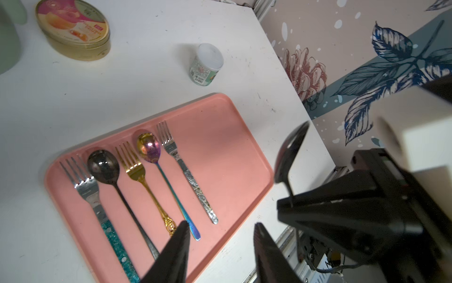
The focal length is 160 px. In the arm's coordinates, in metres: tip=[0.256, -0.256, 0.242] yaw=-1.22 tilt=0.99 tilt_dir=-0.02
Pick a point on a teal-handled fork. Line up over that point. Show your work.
Teal-handled fork: at (86, 185)
Where the gripper would land: (160, 218)
Error right in the image: about -0.116 m
Error up in the image: about 0.044 m
Image right, in the arm's axes = (cos(yaw), sin(yaw)) = (cos(-1.22), sin(-1.22)) = (0.344, -0.939)
Image up, in the arm's axes = (-sin(yaw), cos(yaw)) = (0.939, 0.344)
Move = error right * image right + error up * image up = -0.116 * (0.344, -0.939) + 0.044 * (0.939, 0.344) = (0.001, 0.124) m
Goal = tip + move = (0.256, -0.256) + (0.001, 0.124) = (0.257, -0.132) m
Length of the move = sqrt(0.001^2 + 0.124^2) = 0.124 m
Lined up before moving (within 0.02 m)? 0.124 >= 0.02, so no
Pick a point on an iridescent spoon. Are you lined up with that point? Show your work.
Iridescent spoon: at (149, 147)
Where the gripper would land: (160, 218)
Error right in the image: about -0.040 m
Error up in the image: about 0.110 m
Image right, in the arm's axes = (cos(yaw), sin(yaw)) = (cos(-1.22), sin(-1.22)) = (0.344, -0.939)
Image up, in the arm's axes = (-sin(yaw), cos(yaw)) = (0.939, 0.344)
Move = error right * image right + error up * image up = -0.040 * (0.344, -0.939) + 0.110 * (0.939, 0.344) = (0.090, 0.075) m
Goal = tip + move = (0.256, -0.256) + (0.090, 0.075) = (0.346, -0.181) m
Length of the move = sqrt(0.090^2 + 0.075^2) = 0.117 m
Lined up (within 0.02 m)? 0.117 >= 0.02, so no
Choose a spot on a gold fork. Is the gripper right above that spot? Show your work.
Gold fork: at (137, 169)
Where the gripper would land: (160, 218)
Error right in the image: about -0.052 m
Error up in the image: about 0.076 m
Image right, in the arm's axes = (cos(yaw), sin(yaw)) = (cos(-1.22), sin(-1.22)) = (0.344, -0.939)
Image up, in the arm's axes = (-sin(yaw), cos(yaw)) = (0.939, 0.344)
Move = error right * image right + error up * image up = -0.052 * (0.344, -0.939) + 0.076 * (0.939, 0.344) = (0.053, 0.075) m
Goal = tip + move = (0.256, -0.256) + (0.053, 0.075) = (0.309, -0.181) m
Length of the move = sqrt(0.053^2 + 0.075^2) = 0.092 m
Lined up (within 0.02 m)? 0.092 >= 0.02, so no
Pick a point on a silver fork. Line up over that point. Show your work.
Silver fork: at (180, 164)
Where the gripper would land: (160, 218)
Error right in the image: about 0.024 m
Error up in the image: about 0.094 m
Image right, in the arm's axes = (cos(yaw), sin(yaw)) = (cos(-1.22), sin(-1.22)) = (0.344, -0.939)
Image up, in the arm's axes = (-sin(yaw), cos(yaw)) = (0.939, 0.344)
Move = error right * image right + error up * image up = 0.024 * (0.344, -0.939) + 0.094 * (0.939, 0.344) = (0.097, 0.010) m
Goal = tip + move = (0.256, -0.256) + (0.097, 0.010) = (0.353, -0.246) m
Length of the move = sqrt(0.097^2 + 0.010^2) = 0.098 m
Lined up before moving (within 0.02 m)? 0.098 >= 0.02, so no
